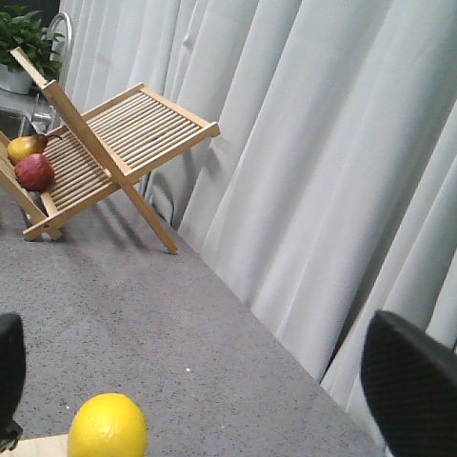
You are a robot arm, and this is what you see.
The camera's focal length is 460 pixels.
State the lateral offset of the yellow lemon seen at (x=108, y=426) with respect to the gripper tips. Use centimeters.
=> From here, 7.1 cm to the left.
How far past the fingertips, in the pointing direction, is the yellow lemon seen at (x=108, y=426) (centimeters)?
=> Close to 18.8 cm.
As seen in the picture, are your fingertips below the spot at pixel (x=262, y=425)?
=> No.
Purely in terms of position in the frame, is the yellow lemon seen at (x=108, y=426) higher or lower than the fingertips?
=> In the frame, the yellow lemon seen at (x=108, y=426) appears lower than the fingertips.
